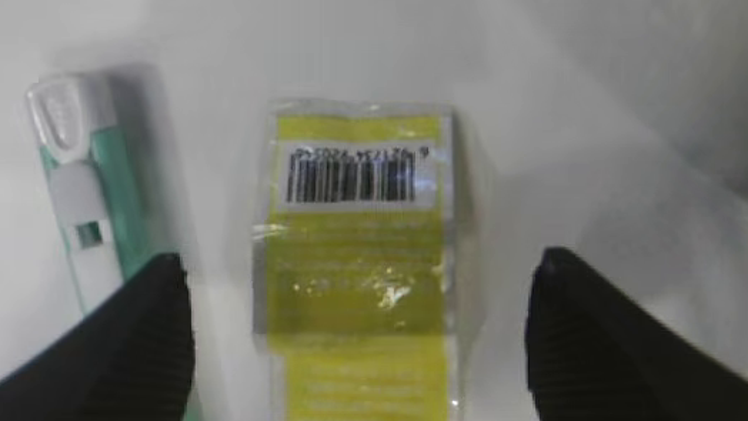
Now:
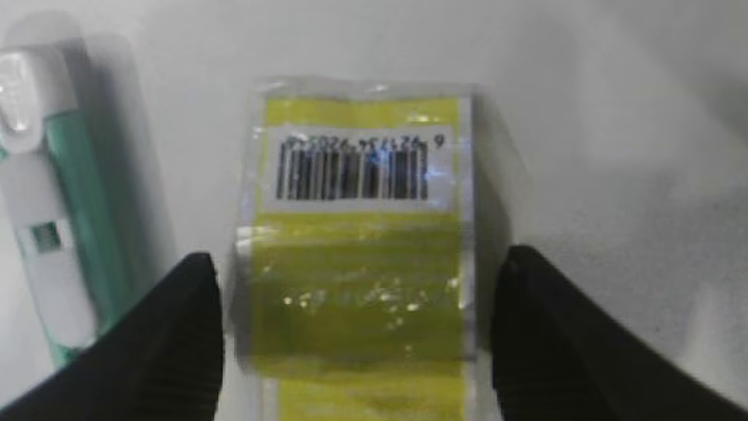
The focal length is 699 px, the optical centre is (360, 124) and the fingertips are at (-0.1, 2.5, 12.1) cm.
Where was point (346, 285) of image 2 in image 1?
[346, 273]
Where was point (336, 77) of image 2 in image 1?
[337, 99]
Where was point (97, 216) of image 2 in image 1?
[132, 216]
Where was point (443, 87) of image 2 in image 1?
[427, 107]
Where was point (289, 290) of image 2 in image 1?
[297, 278]
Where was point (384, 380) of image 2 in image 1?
[377, 357]
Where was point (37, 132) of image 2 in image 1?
[84, 144]
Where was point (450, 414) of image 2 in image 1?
[435, 386]
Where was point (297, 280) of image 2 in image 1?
[304, 269]
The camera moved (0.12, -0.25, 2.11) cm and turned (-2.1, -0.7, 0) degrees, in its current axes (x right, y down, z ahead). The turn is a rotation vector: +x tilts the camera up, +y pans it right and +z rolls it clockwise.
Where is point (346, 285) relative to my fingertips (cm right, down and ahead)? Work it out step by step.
In image 1: (346, 273)
Lens distortion: small
Without the rotation = (346, 273) rotated by (2.1, 0.7, 0) degrees = (355, 246)
Parallax in y = 246 - 285 = -39 px
Pixels from centre = 246 - 124 = 122 px
Depth = (focal length * move down - pixels from centre * move ahead) / parallax = (699 * (-0.25) - 122 * 2.11) / (-39) = (-174.75 - 257.42) / (-39) = -432.17 / (-39) = 11.1 cm
Right of the camera = (x - centre x) * depth / focal length = (346 - 360) * 11.1 / 699 = -0.2 cm
Down from the camera = (y - centre y) * depth / focal length = (285 - 124) * 11.1 / 699 = 2.6 cm
Offset = (right, down, depth) - fingertips = (-0.2, 2.6, 11.1) - (-0.1, 2.5, 12.1) = (-0.1, 0.1, -1.0) cm
Would closing now pinch that exact spot? yes
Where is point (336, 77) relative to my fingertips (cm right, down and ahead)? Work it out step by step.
In image 1: (337, 99)
Lens distortion: small
Without the rotation = (337, 99) rotated by (2.1, 0.7, 0) degrees = (346, 73)
Parallax in x = 346 - 336 = 10 px
Pixels from centre = 346 - 360 = -14 px
Depth = (focal length * move right - pixels from centre * move ahead) / parallax = (699 * 0.12 - (-14) * 2.11) / 10 = (83.88 - (-29.54)) / 10 = 113.42 / 10 = 11.3 cm
Right of the camera = (x - centre x) * depth / focal length = (336 - 360) * 11.3 / 699 = -0.4 cm
Down from the camera = (y - centre y) * depth / focal length = (77 - 124) * 11.3 / 699 = -0.8 cm
Offset = (right, down, depth) - fingertips = (-0.4, -0.8, 11.3) - (-0.1, 2.5, 12.1) = (-0.3, -3.3, -0.8) cm
Would closing now pinch that exact spot? no
